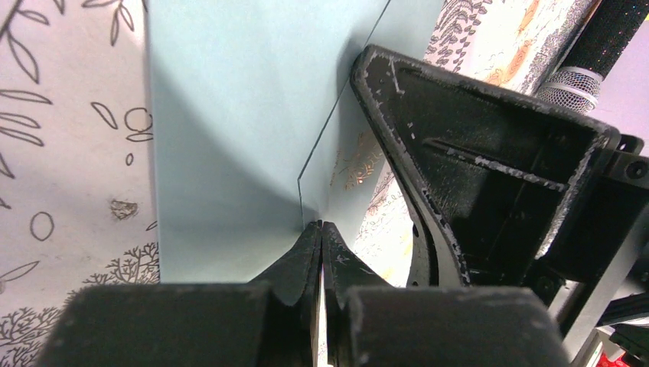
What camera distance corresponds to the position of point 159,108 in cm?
7.4

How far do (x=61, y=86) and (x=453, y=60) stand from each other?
16.2 cm

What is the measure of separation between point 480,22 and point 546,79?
0.232 metres

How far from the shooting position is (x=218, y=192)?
0.100 meters

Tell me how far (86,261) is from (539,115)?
13.9 cm

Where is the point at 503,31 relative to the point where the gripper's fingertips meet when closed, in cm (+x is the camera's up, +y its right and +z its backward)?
(11.1, 10.7, -4.3)

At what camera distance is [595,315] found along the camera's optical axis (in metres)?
0.114

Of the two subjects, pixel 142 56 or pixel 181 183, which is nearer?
pixel 142 56

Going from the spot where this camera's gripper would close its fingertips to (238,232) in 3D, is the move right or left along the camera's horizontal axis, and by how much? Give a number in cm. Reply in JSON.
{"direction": "left", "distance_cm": 2.9}

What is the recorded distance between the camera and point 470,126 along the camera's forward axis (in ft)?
0.366

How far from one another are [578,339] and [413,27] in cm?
12.9

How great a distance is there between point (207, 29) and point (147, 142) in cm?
2.9

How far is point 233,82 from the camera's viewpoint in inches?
3.31

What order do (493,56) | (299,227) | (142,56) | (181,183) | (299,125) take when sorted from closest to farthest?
(142,56)
(181,183)
(299,125)
(299,227)
(493,56)

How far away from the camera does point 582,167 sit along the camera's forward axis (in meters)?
0.106

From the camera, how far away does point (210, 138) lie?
0.088 m

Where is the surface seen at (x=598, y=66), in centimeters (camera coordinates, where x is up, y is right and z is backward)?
(11.3, 25.4, -30.4)

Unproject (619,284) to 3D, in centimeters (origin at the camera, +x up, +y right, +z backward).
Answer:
(-3.3, 10.0, -11.1)

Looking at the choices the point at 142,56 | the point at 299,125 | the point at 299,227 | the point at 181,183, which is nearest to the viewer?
the point at 142,56

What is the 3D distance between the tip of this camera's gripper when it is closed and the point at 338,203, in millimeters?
16

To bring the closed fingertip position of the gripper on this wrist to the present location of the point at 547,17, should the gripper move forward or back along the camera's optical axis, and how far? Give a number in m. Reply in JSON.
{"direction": "forward", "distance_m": 0.087}

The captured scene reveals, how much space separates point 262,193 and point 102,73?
0.201 feet

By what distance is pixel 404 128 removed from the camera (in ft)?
0.359

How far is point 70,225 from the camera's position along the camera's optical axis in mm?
74

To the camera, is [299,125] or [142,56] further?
[299,125]

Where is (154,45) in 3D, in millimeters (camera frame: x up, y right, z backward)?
(29, -35, -67)

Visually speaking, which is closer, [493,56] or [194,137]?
[194,137]
